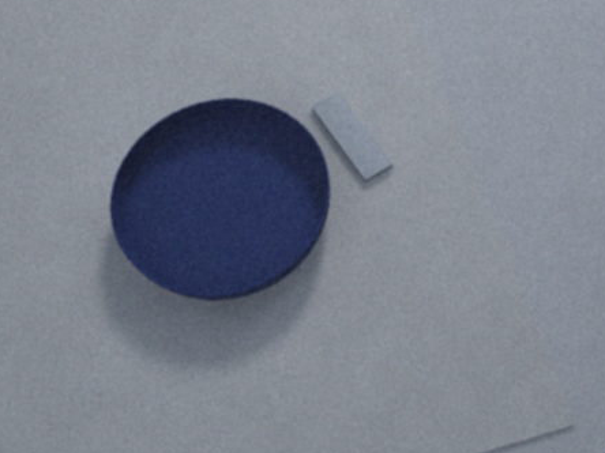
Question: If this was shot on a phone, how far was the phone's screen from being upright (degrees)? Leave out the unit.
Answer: 65

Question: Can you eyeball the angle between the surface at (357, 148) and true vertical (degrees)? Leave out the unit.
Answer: 90

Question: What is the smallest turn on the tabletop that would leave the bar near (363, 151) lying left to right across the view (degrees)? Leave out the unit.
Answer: 60

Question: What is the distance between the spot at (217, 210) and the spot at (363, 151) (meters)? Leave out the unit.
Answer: 0.09

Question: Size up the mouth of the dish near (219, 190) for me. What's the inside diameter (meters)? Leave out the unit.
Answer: 0.12

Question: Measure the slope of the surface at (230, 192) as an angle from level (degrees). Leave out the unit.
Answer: 0

